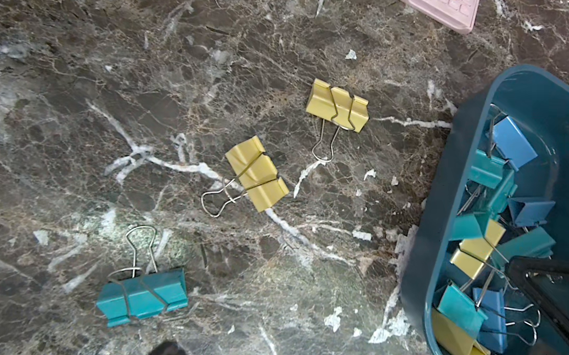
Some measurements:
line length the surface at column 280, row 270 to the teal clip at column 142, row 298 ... 9.5 cm
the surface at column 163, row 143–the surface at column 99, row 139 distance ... 4.0 cm
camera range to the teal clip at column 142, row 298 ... 26.2 cm
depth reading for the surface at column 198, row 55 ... 28.8 cm
